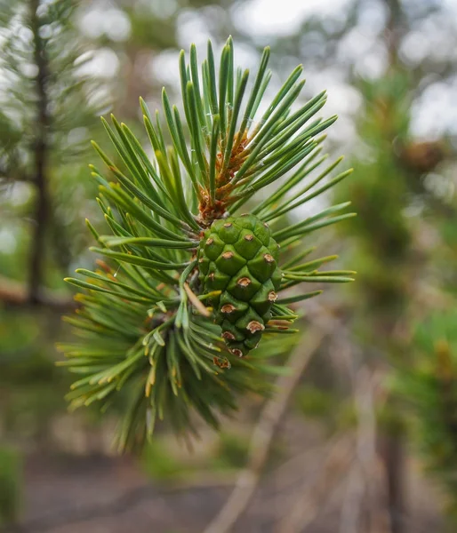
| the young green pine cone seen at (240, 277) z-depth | 0.209 meters |
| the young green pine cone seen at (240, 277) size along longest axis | 0.040 meters |
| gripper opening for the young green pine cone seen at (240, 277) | 0.023 meters |
